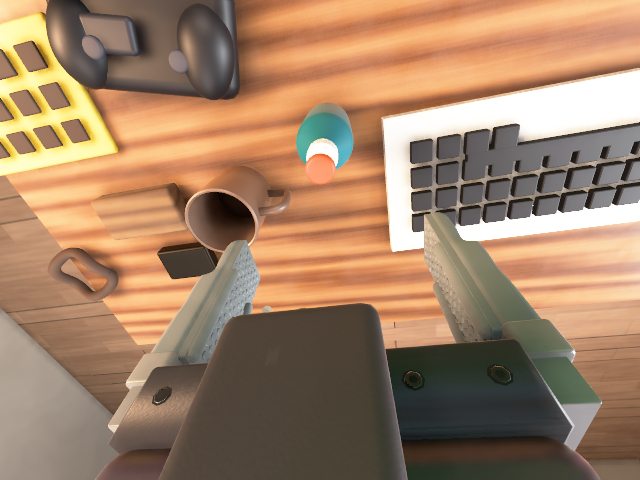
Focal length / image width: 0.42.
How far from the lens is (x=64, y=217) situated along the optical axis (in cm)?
46.9

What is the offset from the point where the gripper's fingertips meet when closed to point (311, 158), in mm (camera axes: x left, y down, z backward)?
(15, -67, -58)

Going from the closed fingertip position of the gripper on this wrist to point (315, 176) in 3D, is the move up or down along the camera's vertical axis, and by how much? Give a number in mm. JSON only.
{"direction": "up", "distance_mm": 54}

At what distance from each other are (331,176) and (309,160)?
21 millimetres

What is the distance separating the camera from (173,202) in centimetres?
41.3

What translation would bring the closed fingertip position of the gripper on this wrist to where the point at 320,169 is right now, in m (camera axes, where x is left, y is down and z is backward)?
(0.008, -0.059, -0.060)

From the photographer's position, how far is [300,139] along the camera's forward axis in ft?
0.930

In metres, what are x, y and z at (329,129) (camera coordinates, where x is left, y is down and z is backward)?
(-0.009, -0.105, -0.269)

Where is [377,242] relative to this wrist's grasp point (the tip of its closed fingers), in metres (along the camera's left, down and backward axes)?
(-0.085, -0.001, -0.306)

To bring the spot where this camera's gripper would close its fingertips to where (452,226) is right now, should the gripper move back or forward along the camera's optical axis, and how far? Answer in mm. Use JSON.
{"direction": "back", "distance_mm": 29}

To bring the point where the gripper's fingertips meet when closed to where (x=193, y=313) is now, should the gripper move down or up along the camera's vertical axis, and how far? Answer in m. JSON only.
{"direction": "down", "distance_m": 0.024}

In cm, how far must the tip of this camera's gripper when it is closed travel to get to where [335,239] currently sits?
30.7

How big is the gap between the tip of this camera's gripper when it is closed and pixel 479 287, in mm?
78

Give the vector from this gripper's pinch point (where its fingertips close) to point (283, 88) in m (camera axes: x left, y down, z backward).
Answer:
(0.054, -0.194, -0.195)

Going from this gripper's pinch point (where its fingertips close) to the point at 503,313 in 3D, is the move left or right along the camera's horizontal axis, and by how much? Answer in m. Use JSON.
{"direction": "right", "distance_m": 0.045}

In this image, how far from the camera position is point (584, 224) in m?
0.409

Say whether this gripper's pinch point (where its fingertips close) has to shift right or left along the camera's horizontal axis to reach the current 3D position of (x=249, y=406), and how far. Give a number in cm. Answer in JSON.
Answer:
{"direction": "left", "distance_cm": 1.9}

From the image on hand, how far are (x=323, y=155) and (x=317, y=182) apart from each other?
0.021m

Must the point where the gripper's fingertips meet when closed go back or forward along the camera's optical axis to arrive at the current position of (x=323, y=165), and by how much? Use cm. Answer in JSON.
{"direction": "forward", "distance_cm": 5.9}

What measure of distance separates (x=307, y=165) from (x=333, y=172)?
0.068ft
